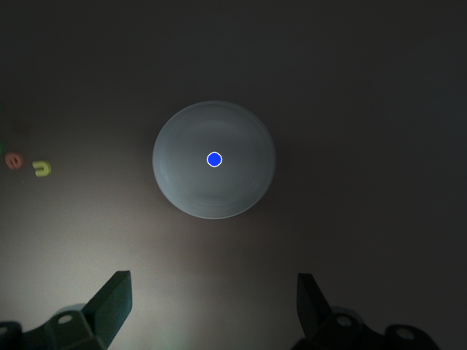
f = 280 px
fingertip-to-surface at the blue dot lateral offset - 2.1 centimetres to the left.
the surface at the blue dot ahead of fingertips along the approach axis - 32.5 centimetres.
